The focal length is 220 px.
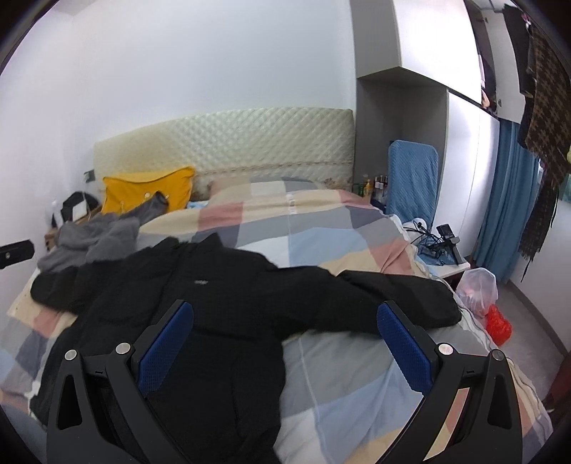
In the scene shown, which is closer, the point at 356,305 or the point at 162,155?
the point at 356,305

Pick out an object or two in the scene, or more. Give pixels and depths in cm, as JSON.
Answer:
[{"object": "blue chair", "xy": [412, 178], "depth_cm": 94.2}]

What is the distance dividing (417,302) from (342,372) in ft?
0.672

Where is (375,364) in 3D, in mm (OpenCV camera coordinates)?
(169, 233, 325)

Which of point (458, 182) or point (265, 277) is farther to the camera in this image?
point (458, 182)

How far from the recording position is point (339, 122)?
1.163 metres

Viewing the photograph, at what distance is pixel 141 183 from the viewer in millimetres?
1026

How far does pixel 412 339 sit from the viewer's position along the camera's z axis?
0.070m

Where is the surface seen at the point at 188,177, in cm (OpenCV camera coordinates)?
(-51.5, -32.2, 108.1)

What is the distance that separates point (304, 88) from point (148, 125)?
0.999m

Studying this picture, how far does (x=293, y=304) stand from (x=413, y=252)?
0.472m

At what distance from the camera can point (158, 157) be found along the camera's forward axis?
42.96 inches

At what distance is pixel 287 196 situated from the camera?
98.4 cm

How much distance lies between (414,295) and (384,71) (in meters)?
1.057

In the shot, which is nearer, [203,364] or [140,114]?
[203,364]

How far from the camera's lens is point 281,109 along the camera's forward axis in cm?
109.3

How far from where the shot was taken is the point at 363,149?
1265mm

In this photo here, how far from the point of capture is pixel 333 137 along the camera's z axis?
1.199 m
